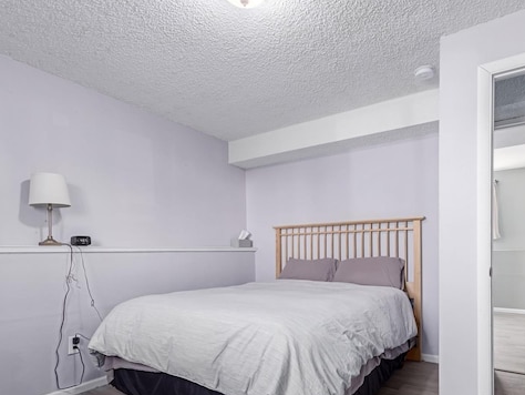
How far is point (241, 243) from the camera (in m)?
4.11
